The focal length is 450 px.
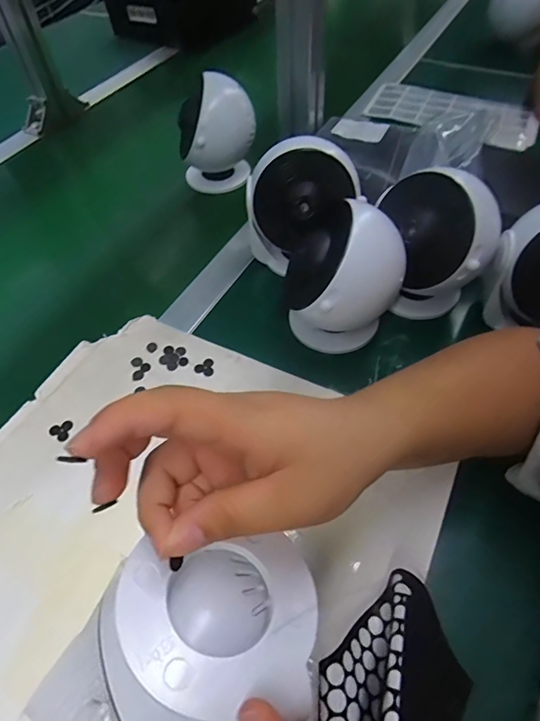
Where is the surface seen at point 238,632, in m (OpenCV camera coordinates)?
(-0.014, 0.122, 0.204)

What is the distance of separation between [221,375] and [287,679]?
0.266m

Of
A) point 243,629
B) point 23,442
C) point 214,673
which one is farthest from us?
point 23,442

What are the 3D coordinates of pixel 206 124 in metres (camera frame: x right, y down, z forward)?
(-0.074, -0.274, 0.526)

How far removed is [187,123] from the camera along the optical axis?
21.13 inches

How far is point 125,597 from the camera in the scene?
187 mm

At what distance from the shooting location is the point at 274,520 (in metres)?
0.181

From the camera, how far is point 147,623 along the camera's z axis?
0.182 metres

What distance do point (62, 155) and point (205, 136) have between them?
37.5cm

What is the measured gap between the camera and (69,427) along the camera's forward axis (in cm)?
38.9

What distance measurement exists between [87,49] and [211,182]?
74.1 cm

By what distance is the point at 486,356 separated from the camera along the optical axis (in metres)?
0.282

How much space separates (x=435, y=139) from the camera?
46.9 cm

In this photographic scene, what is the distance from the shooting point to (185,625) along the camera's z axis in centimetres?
20.3

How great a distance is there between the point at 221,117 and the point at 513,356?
0.427 m

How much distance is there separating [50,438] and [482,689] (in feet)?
1.160

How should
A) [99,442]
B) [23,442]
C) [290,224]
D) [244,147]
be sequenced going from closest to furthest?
[99,442] → [23,442] → [290,224] → [244,147]

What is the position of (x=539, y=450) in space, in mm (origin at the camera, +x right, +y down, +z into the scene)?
(159, 53, 267)

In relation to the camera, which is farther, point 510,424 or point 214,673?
point 510,424

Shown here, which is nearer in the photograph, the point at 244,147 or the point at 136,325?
the point at 136,325

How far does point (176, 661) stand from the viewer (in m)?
0.175

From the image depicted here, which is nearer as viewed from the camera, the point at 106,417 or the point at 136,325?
the point at 106,417

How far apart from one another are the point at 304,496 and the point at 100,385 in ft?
0.939
